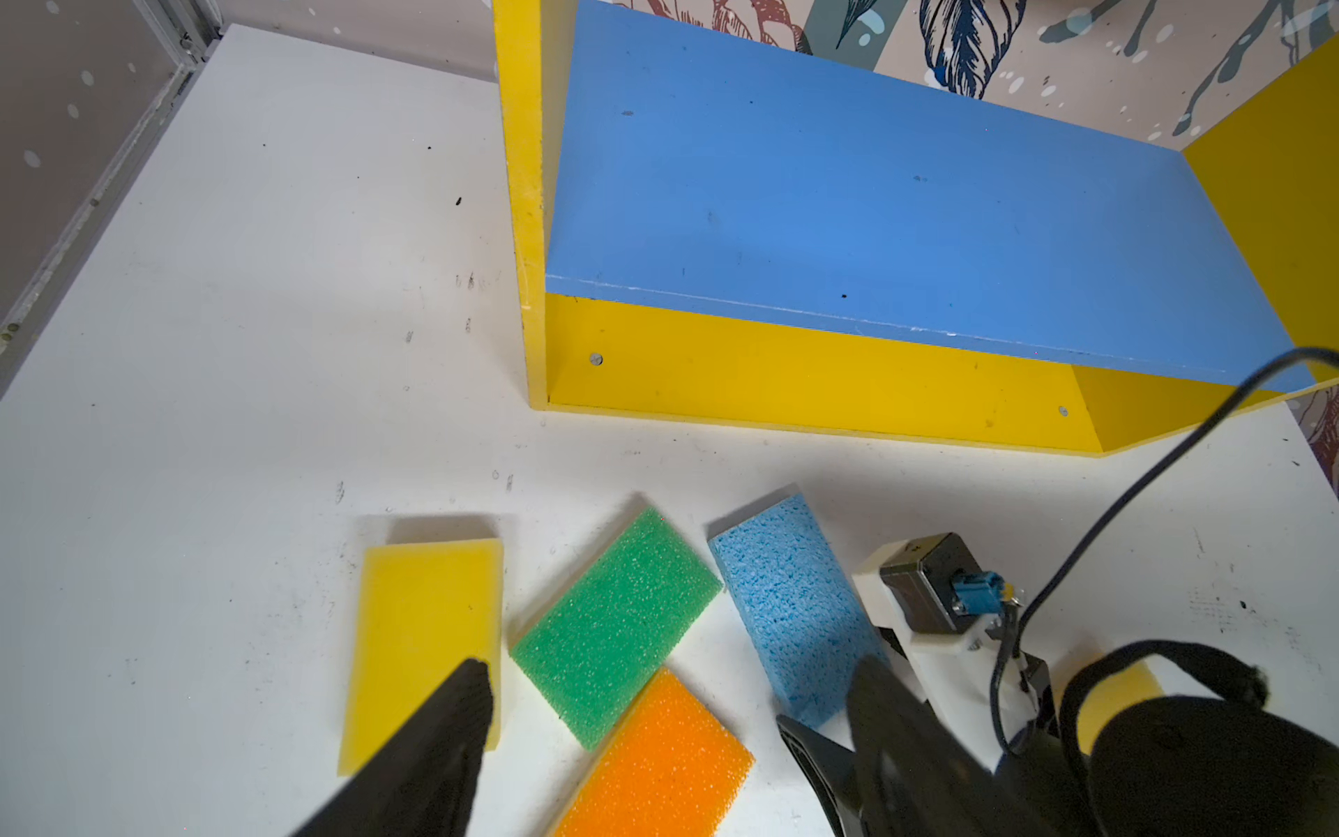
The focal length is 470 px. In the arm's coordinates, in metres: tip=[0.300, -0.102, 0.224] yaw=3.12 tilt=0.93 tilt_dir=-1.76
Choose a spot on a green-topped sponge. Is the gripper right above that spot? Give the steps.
Green-topped sponge: at (597, 646)
Spot straight below the gripper: (585, 660)
Error right in the picture ≈ 0.006 m
Error up in the picture ≈ 0.007 m
Picture right, in the arm's axes = (cos(yaw), sin(yaw)) = (cos(3.12), sin(3.12)) = (-1.000, 0.022)
Picture up, in the arm's axes = (-sin(yaw), cos(yaw)) = (-0.022, -1.000)
Move = error right · picture right + error up · picture up = 0.006 · (-1.000, 0.022) + 0.007 · (-0.022, -1.000) = (-0.006, -0.007) m
New position = tip + move = (0.300, -0.102) + (-0.006, -0.007) = (0.294, -0.109) m
Distance to move = √((-0.006)² + (-0.007)²) = 0.009 m
Lined up (within 0.02 m)? 0.009 < 0.02, so yes
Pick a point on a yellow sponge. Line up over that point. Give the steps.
Yellow sponge: at (429, 600)
Spot straight below the gripper: (585, 660)
Error right in the picture ≈ -0.085 m
Error up in the picture ≈ 0.028 m
Picture right, in the arm's axes = (cos(yaw), sin(yaw)) = (cos(3.12), sin(3.12)) = (-1.000, 0.022)
Picture up, in the arm's axes = (-sin(yaw), cos(yaw)) = (-0.022, -1.000)
Move = error right · picture right + error up · picture up = -0.085 · (-1.000, 0.022) + 0.028 · (-0.022, -1.000) = (0.084, -0.030) m
New position = tip + move = (0.300, -0.102) + (0.084, -0.030) = (0.384, -0.132) m
Distance to move = √(0.084² + (-0.030)²) = 0.089 m
Lined up to begin with (within 0.02 m)? 0.089 ≥ 0.02, so no
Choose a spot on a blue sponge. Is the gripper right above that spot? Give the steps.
Blue sponge: at (811, 632)
Spot straight below the gripper: (585, 660)
Error right in the picture ≈ 0.145 m
Error up in the picture ≈ 0.014 m
Picture right, in the arm's axes = (cos(yaw), sin(yaw)) = (cos(3.12), sin(3.12)) = (-1.000, 0.022)
Picture up, in the arm's axes = (-sin(yaw), cos(yaw)) = (-0.022, -1.000)
Move = error right · picture right + error up · picture up = 0.145 · (-1.000, 0.022) + 0.014 · (-0.022, -1.000) = (-0.145, -0.011) m
New position = tip + move = (0.300, -0.102) + (-0.145, -0.011) = (0.155, -0.113) m
Distance to move = √((-0.145)² + (-0.011)²) = 0.145 m
Lined up (within 0.02 m)? 0.145 ≥ 0.02, so no
